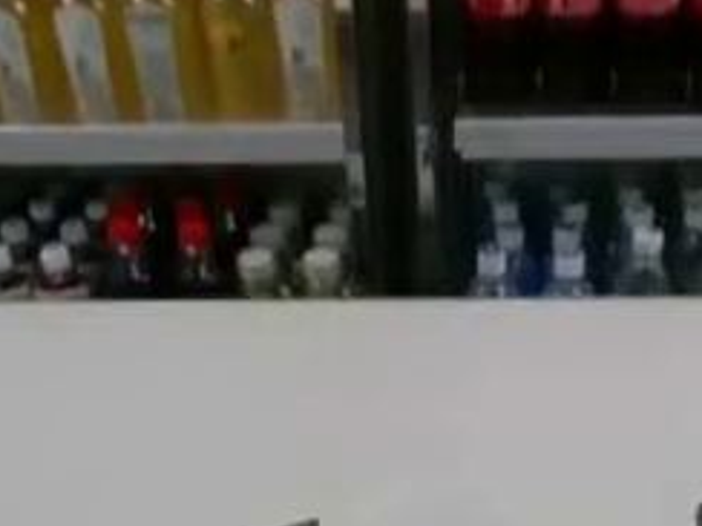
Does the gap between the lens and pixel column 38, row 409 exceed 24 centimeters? Yes.
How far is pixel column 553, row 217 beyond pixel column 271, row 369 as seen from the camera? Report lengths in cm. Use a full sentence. From the camera, pixel column 553, row 217 is more distant than pixel column 271, row 369 by 69.5 centimeters.
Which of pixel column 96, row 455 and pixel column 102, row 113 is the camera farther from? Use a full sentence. Of the two, pixel column 96, row 455 and pixel column 102, row 113, the farther is pixel column 102, row 113.
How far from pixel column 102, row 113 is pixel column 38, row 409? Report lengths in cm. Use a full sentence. The estimated distance from pixel column 102, row 113 to pixel column 38, row 409 is 64.9 centimeters.
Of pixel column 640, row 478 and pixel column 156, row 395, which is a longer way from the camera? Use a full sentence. Ranking pixel column 640, row 478 and pixel column 156, row 395 by depth, the farther comes out as pixel column 156, row 395.
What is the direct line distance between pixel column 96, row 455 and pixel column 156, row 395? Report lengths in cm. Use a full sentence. In the real scene, pixel column 96, row 455 and pixel column 156, row 395 are separated by 4.1 centimeters, point to point.
